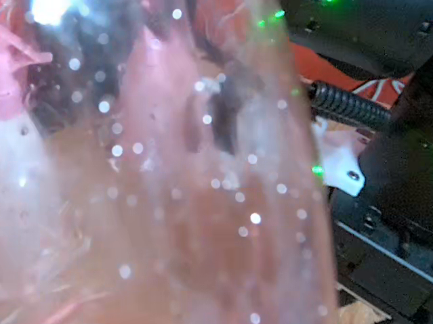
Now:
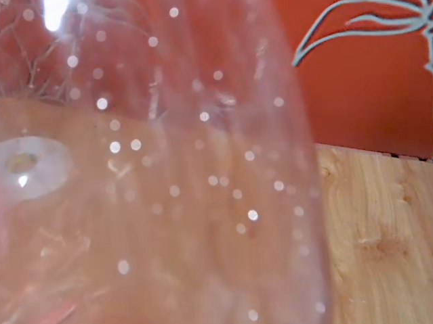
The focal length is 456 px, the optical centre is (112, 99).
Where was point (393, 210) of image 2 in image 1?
out of view
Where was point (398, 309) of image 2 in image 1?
out of view
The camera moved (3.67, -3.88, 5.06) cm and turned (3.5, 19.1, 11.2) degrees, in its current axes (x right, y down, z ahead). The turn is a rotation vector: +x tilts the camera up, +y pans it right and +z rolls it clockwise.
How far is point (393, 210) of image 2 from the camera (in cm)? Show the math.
Same point in image 1: out of view, so can't triangulate
Estimated depth ≈ 45.2 cm
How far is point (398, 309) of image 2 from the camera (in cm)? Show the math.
Same point in image 1: out of view, so can't triangulate
Estimated depth ≈ 35.0 cm
